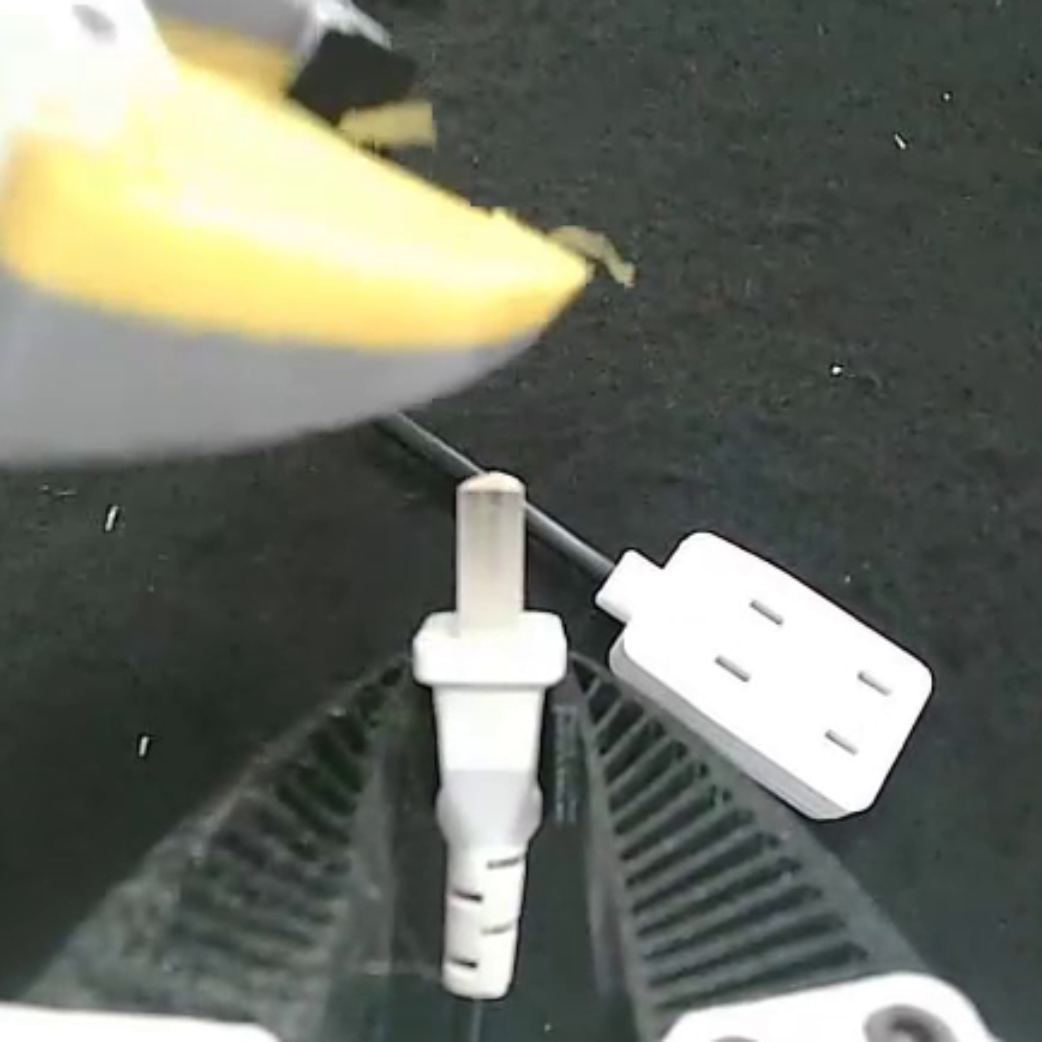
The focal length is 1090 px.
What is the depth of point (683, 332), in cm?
22.1
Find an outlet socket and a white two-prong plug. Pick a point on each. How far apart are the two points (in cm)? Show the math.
Outlet socket: pixel (776, 675), depth ≈ 18.1 cm
White two-prong plug: pixel (478, 779), depth ≈ 11.8 cm
Difference in the image plane ≈ 4.4 cm
Depth difference = 18.1 − 11.8 = 6.3 cm
Distance = √(difference in the image plane² + depth difference²) = √(4.4² + 6.3²) = 7.7 cm
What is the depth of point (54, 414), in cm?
6.8
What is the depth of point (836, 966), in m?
0.084
